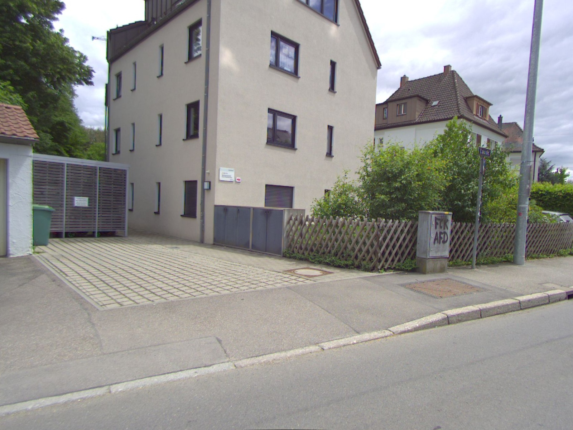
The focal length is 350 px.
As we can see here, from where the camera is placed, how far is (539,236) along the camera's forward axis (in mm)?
11025

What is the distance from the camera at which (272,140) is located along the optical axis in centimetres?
1367

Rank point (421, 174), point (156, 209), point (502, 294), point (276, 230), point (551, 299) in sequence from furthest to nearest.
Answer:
1. point (156, 209)
2. point (276, 230)
3. point (421, 174)
4. point (551, 299)
5. point (502, 294)

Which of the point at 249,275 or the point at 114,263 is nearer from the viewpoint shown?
the point at 249,275

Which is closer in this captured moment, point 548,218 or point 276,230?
point 276,230

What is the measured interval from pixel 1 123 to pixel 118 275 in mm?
4657

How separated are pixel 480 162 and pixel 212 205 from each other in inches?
313

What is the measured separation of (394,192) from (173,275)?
5016mm

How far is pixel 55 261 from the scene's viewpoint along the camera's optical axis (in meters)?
7.28

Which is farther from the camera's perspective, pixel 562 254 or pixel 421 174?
pixel 562 254

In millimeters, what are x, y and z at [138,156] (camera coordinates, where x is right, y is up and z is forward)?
(-6839, 2574, 16307)

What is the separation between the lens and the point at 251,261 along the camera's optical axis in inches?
329

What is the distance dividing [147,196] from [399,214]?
455 inches

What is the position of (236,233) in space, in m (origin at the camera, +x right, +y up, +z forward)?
(-1.54, -0.53, 10.82)

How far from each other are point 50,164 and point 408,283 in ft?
36.2

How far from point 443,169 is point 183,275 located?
24.3 feet

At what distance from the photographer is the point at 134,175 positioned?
16609 mm

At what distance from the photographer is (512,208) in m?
10.9

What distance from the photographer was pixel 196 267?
24.3 ft

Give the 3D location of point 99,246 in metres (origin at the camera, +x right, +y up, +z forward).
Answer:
(-5.28, -0.84, 9.95)

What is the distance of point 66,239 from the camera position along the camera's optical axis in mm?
10774

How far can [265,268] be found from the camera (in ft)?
24.7

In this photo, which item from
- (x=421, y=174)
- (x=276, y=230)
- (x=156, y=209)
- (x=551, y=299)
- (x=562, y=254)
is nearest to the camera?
(x=551, y=299)
